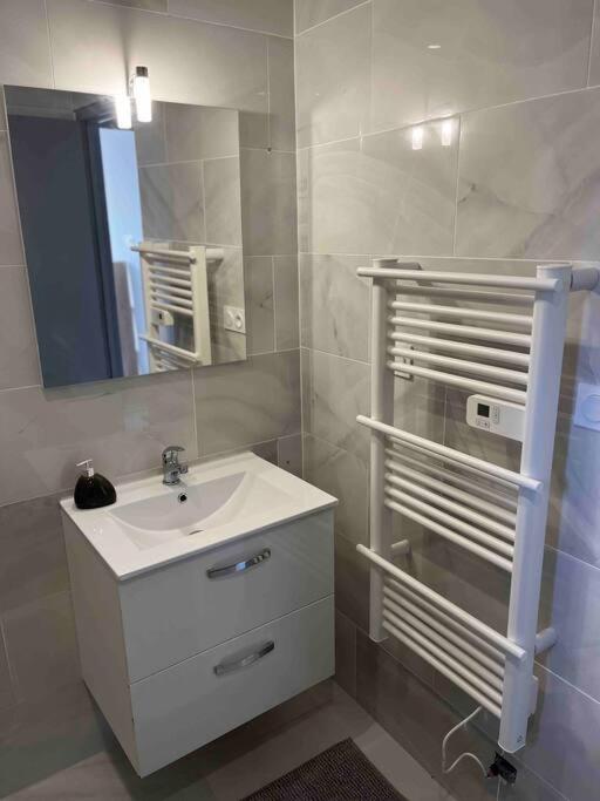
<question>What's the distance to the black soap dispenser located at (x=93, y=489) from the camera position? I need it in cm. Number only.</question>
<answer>215</answer>
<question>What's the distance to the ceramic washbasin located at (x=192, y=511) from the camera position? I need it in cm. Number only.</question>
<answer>230</answer>
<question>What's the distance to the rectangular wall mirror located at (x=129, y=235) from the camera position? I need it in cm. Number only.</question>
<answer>216</answer>
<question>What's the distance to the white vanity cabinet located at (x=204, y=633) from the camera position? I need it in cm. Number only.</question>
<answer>202</answer>
